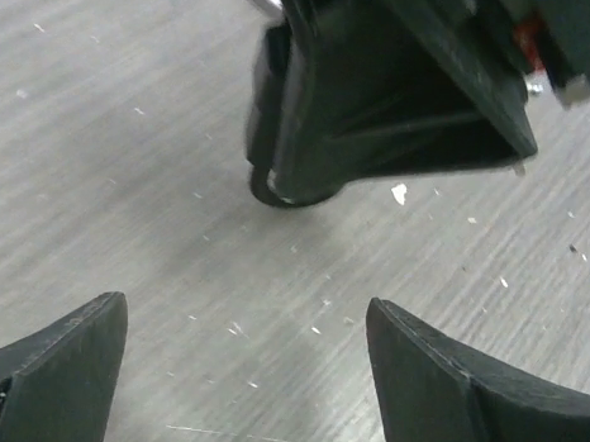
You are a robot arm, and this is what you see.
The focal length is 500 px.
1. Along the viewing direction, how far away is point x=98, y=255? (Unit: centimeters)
About 19.6cm.
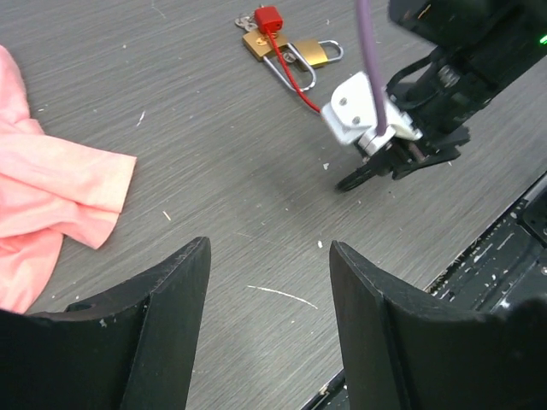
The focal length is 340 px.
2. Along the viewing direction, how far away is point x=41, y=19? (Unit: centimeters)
About 45.2cm.
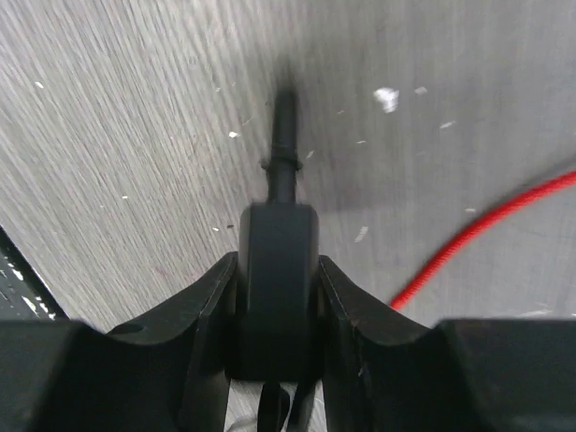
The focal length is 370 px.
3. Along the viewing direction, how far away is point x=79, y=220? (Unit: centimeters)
About 17.6cm.
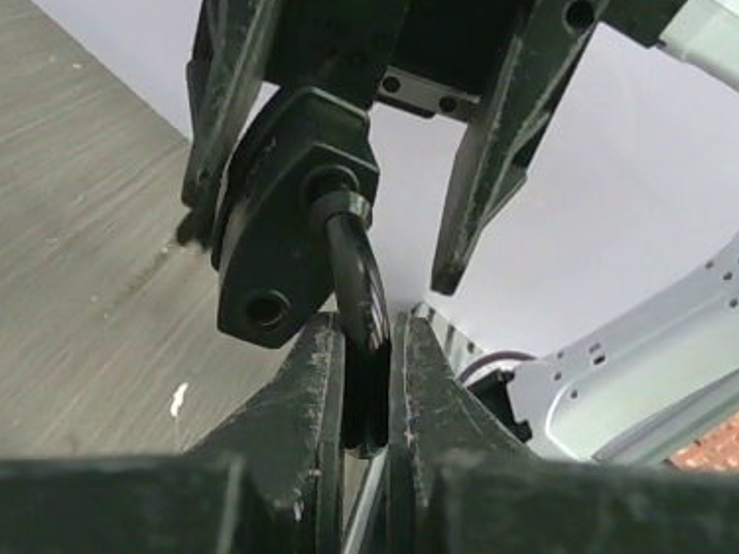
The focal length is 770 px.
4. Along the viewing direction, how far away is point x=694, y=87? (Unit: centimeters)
About 69.7cm.
